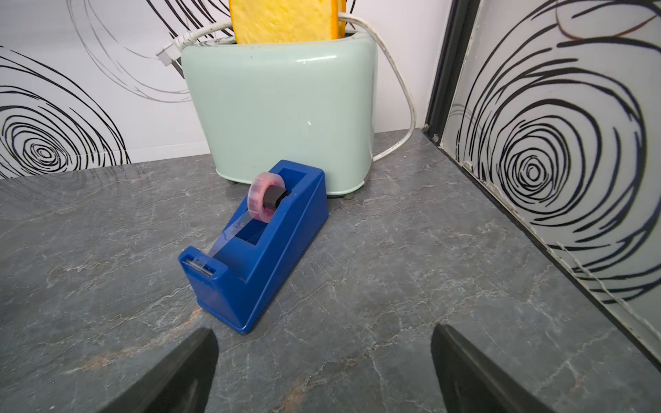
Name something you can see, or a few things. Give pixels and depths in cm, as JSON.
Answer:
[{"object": "bare desk", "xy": [446, 272], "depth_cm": 22.8}, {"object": "tape dispenser", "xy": [257, 243], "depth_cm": 19.8}]

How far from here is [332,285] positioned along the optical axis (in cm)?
22.4

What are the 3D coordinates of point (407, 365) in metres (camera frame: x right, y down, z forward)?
(0.062, 0.111, 0.173)

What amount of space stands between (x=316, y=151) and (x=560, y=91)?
0.921ft

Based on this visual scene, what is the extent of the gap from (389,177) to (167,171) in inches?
14.63

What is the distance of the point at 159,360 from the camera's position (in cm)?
18.6

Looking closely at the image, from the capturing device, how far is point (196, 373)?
82 mm

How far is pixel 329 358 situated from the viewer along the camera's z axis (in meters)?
0.18

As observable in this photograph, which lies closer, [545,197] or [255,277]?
[255,277]

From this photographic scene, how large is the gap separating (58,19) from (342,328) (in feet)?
1.83

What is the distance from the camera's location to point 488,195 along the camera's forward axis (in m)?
0.30

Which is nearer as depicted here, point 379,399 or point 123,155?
point 379,399

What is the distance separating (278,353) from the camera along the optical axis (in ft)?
0.60

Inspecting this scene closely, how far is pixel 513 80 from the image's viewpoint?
0.31 metres

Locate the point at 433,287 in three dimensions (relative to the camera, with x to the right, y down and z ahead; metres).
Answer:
(0.102, 0.071, 0.217)

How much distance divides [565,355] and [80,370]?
376mm

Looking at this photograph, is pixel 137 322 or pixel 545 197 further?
pixel 545 197

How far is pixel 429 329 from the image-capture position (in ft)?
0.62
